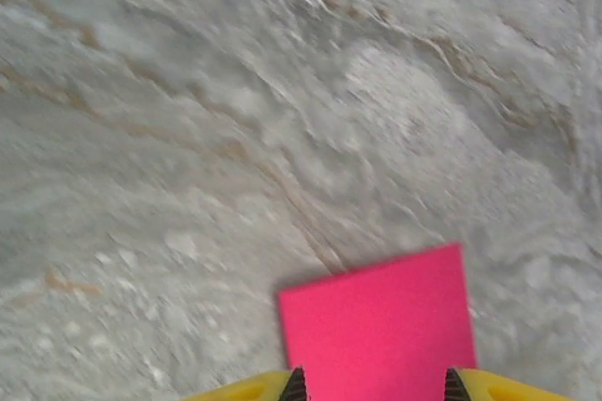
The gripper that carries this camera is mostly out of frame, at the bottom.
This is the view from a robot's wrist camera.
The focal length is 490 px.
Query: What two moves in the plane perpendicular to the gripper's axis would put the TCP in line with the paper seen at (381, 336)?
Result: 0.3 centimeters right; 5.7 centimeters down.
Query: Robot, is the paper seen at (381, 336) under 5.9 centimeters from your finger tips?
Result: No.
